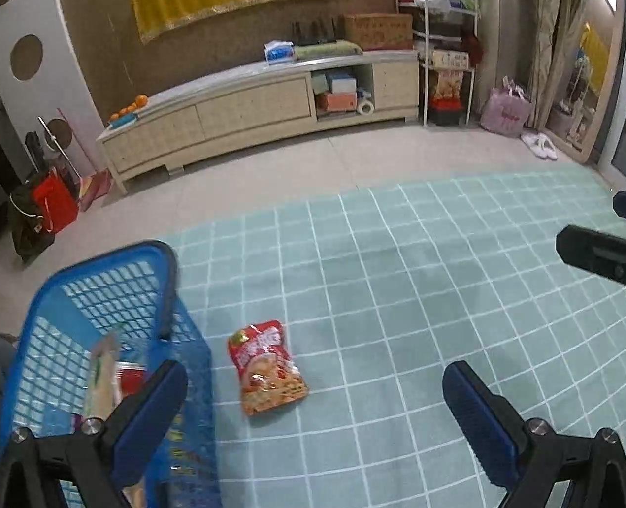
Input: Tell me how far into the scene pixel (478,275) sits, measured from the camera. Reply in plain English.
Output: The estimated depth of pixel (478,275) from the camera is 12.0 inches.
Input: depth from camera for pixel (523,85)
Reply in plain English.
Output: The depth at pixel (523,85) is 51.9 inches.
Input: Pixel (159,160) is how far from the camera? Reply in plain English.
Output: The camera sees pixel (159,160) at a depth of 53.9 inches.
